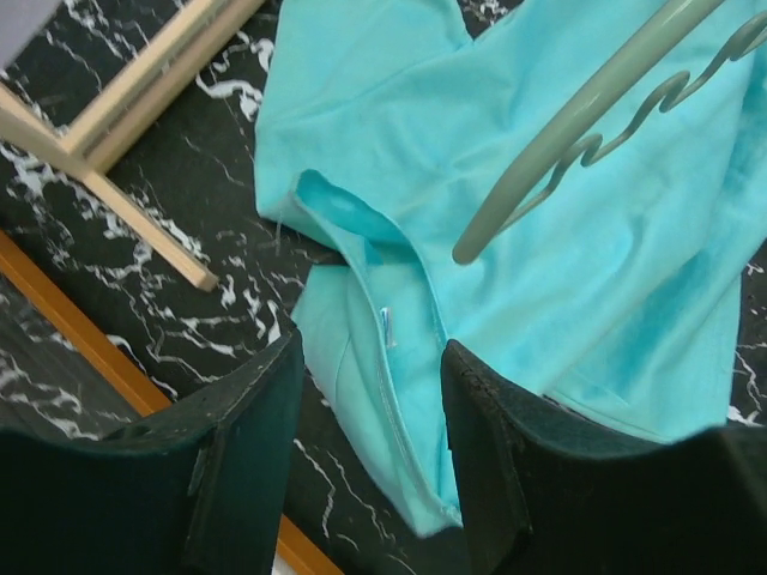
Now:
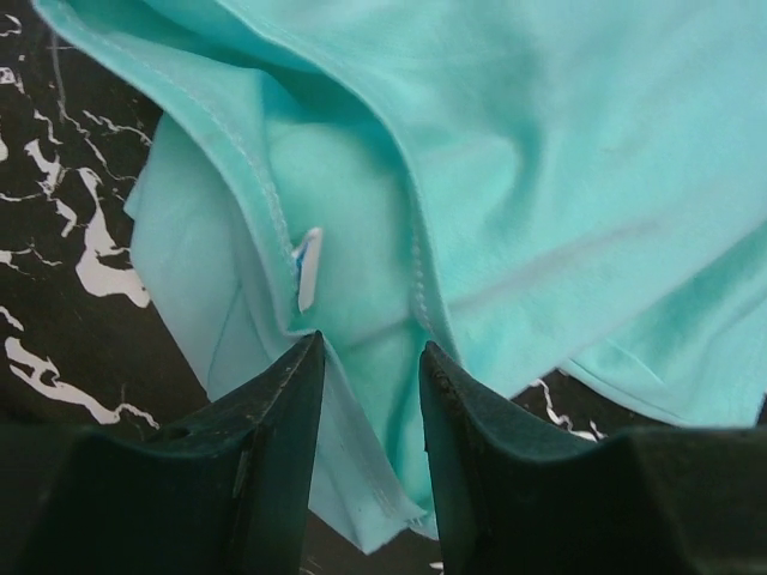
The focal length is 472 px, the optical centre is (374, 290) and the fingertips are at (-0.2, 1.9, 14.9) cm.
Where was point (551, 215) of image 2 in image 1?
[506, 288]
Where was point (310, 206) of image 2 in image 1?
[382, 303]
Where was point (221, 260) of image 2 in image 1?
[339, 330]
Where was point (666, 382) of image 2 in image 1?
[632, 405]
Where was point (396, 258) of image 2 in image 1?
[426, 326]
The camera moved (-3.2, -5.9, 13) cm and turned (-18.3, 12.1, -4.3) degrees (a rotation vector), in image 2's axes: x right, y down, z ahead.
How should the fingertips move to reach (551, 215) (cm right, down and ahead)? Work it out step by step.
Same point in image 1: (506, 288)
Lens distortion: small
With the camera's turn undone = (506, 288) rotated by (18.3, -12.1, 4.3) degrees = (412, 141)
Disparity in x = 412 - 551 = -139 px
Pixels from centre = 412 - 374 = 38 px
Depth = (focal length * move right - pixels from centre * move ahead) / disparity = (472 * (-3.2) - 38 * 13) / (-139) = (-1510.4 - 494) / (-139) = -2004.4 / (-139) = 14.4 cm
Right of the camera = (x - centre x) * depth / focal length = (551 - 374) * 14.4 / 472 = 5.4 cm
Down from the camera = (y - centre y) * depth / focal length = (215 - 290) * 14.4 / 472 = -2.3 cm
From the fingertips = (right, down, depth) - fingertips = (5.4, -2.3, 14.4) - (-0.2, 1.9, 14.9) = (5.6, -4.2, -0.5) cm
Between the fingers? no
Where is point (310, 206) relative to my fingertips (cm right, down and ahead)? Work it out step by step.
Same point in image 1: (382, 303)
Lens distortion: small
With the camera's turn undone = (382, 303) rotated by (18.3, -12.1, 4.3) degrees = (283, 143)
Disparity in y = 143 - 206 = -63 px
Pixels from centre = 143 - 290 = -147 px
Depth = (focal length * move down - pixels from centre * move ahead) / disparity = (472 * (-5.9) - (-147) * 13) / (-63) = (-2784.8 - (-1911)) / (-63) = -873.8 / (-63) = 13.9 cm
Right of the camera = (x - centre x) * depth / focal length = (310 - 374) * 13.9 / 472 = -1.9 cm
Down from the camera = (y - centre y) * depth / focal length = (206 - 290) * 13.9 / 472 = -2.5 cm
From the fingertips = (right, down, depth) - fingertips = (-1.9, -2.5, 13.9) - (-0.2, 1.9, 14.9) = (-1.7, -4.4, -1.0) cm
Between the fingers? no
